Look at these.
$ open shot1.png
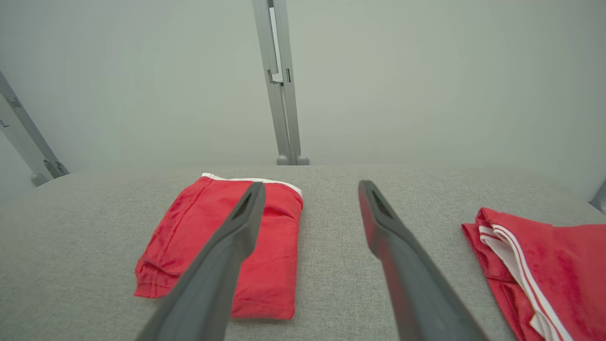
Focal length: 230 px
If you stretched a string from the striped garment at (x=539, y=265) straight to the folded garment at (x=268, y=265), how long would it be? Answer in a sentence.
The segment joining the striped garment at (x=539, y=265) and the folded garment at (x=268, y=265) has a length of 24.8 cm.
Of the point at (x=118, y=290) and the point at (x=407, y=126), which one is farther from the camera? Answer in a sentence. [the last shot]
When the point at (x=407, y=126) and the point at (x=118, y=290) are compared by camera distance, the farther is the point at (x=407, y=126).
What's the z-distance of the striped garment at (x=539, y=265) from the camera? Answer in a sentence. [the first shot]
The distance between the lens and the striped garment at (x=539, y=265) is 20.2 cm.
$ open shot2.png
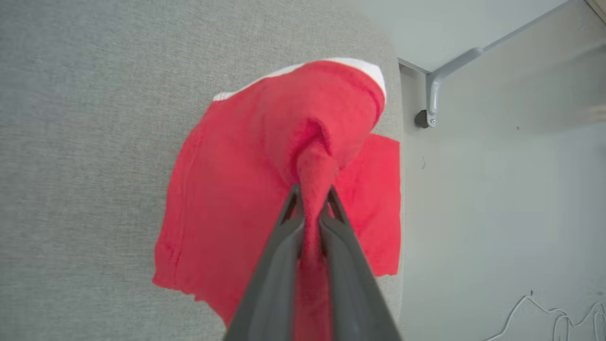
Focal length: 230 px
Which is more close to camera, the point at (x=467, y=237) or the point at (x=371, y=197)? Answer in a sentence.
Of the two, the point at (x=467, y=237) and the point at (x=371, y=197), the one nearest the camera is the point at (x=371, y=197).
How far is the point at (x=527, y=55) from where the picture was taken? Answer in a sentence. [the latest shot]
From the lens, the point at (x=527, y=55) is about 132.9 cm away.
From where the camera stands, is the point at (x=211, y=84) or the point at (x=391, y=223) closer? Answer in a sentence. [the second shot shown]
Between the point at (x=211, y=84) and the point at (x=391, y=223), the one more in the foreground is the point at (x=211, y=84).
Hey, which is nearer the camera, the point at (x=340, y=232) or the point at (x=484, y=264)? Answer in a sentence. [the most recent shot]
Out of the point at (x=340, y=232) and the point at (x=484, y=264), closest to the camera is the point at (x=340, y=232).
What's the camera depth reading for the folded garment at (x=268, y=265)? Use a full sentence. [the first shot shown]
The distance between the camera and the folded garment at (x=268, y=265) comes out to 21.9 cm.
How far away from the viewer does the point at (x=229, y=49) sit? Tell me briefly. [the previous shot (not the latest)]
The scene depth at the point at (x=229, y=49) is 62.5 cm.
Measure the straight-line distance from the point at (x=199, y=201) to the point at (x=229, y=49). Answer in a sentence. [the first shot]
The 3D distance between the point at (x=199, y=201) and the point at (x=229, y=49) comes to 50.5 cm.
